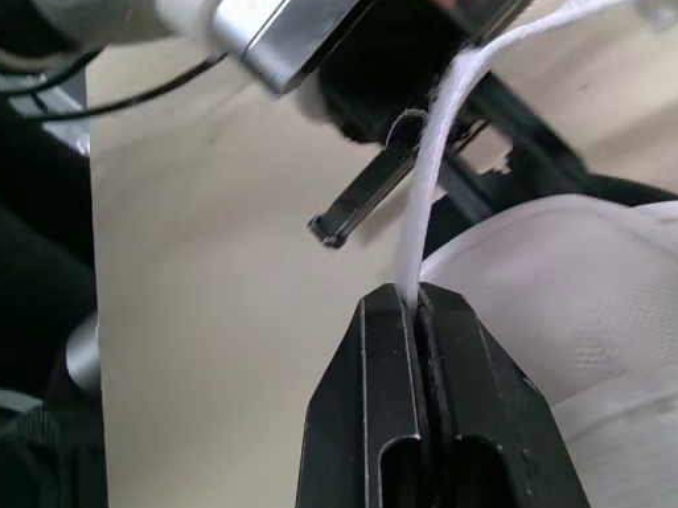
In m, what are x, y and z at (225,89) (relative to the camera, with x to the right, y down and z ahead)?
(-0.059, -0.085, 0.272)

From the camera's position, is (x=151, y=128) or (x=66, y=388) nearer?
(x=151, y=128)

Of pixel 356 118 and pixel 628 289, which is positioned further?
pixel 356 118

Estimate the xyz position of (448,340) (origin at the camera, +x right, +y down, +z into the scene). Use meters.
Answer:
(0.016, 0.013, 0.074)

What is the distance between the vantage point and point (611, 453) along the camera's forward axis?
0.074 metres

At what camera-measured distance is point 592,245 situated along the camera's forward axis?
10.4cm

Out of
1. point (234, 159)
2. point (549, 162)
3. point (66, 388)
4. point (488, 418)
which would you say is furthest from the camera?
point (66, 388)

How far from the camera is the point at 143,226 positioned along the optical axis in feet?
0.822

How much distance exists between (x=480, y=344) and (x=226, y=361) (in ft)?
0.453

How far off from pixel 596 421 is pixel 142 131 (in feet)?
0.889

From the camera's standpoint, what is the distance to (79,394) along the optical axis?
373 mm

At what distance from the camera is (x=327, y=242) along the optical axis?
17.5cm

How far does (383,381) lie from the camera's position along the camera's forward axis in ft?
0.214

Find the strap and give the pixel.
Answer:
(428,159)

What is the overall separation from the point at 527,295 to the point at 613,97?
0.111 meters

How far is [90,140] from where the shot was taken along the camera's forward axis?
0.300 metres

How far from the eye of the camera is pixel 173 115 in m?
0.280
